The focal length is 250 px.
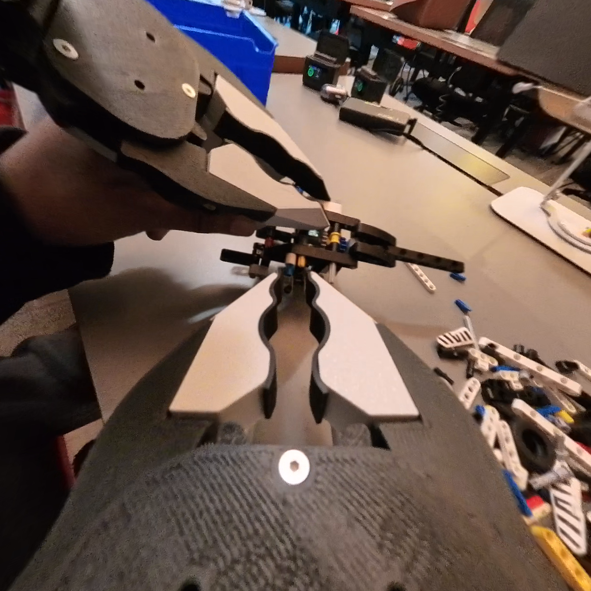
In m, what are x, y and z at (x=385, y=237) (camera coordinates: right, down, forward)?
(0.069, -0.044, 0.190)

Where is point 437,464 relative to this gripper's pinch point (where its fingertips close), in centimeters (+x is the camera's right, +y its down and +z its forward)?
(3.1, 5.1, -9.9)

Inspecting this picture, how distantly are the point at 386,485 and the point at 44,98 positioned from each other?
147mm

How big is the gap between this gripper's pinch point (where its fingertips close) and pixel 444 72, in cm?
210.8

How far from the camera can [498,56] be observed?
49.85 inches

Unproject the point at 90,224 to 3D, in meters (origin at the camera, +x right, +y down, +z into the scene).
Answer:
(-0.110, -0.038, 0.133)

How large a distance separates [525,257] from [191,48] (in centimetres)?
41.1

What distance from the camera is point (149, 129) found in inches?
3.69

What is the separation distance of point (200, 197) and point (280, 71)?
73.6cm

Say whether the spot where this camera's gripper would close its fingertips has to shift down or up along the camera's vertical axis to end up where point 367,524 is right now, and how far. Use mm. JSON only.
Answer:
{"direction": "down", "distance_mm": 54}

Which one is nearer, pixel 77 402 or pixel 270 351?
pixel 270 351

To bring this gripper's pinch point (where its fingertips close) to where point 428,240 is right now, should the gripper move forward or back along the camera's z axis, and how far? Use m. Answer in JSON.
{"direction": "forward", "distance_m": 0.153}

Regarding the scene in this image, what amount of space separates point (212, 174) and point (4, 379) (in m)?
0.263

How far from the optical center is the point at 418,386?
0.070m

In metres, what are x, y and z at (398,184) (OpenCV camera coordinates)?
(0.157, -0.169, 0.378)

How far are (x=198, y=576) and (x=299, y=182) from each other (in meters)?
0.189

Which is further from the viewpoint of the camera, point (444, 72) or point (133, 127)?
point (444, 72)

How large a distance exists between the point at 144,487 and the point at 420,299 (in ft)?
0.827

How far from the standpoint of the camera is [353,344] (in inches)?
3.32

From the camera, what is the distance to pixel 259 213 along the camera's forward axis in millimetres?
134

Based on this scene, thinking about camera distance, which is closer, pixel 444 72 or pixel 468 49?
pixel 468 49

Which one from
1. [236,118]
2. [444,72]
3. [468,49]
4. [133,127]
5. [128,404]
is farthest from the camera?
[444,72]

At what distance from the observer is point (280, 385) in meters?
0.172

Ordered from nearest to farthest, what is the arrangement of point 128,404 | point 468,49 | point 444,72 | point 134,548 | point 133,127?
point 134,548
point 128,404
point 133,127
point 468,49
point 444,72

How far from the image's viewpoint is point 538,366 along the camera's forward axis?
8.00 inches

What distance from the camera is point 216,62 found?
0.137 metres

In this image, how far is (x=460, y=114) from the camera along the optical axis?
1.867 m
